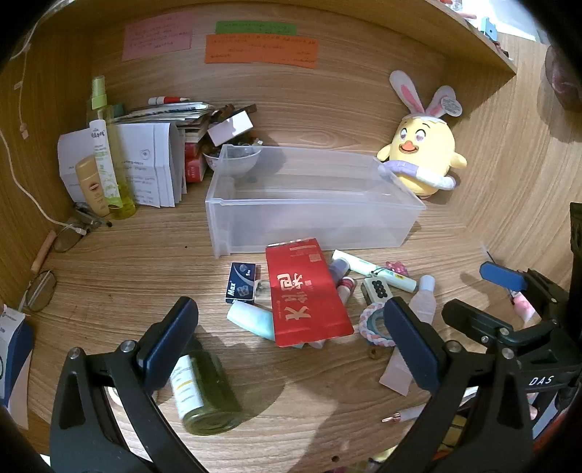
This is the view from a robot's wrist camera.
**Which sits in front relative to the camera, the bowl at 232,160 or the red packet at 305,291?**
The red packet

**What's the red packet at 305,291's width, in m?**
Approximately 0.05 meters

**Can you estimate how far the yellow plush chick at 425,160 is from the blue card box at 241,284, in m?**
Approximately 0.38 meters

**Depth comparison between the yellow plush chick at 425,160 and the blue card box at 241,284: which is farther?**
The yellow plush chick

